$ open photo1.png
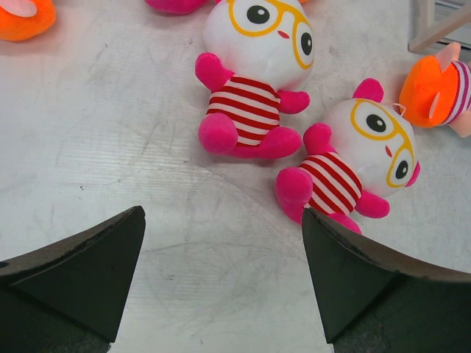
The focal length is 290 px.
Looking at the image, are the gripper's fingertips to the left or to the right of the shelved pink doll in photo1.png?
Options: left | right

left

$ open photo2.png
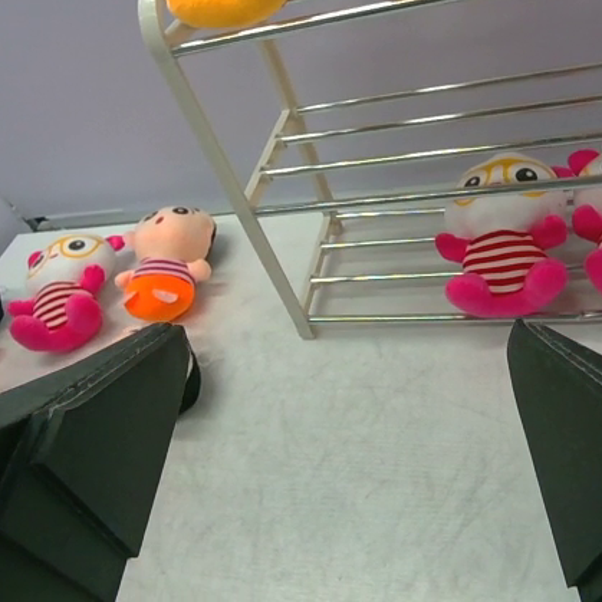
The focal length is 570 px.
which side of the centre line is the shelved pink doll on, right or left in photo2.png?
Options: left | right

right

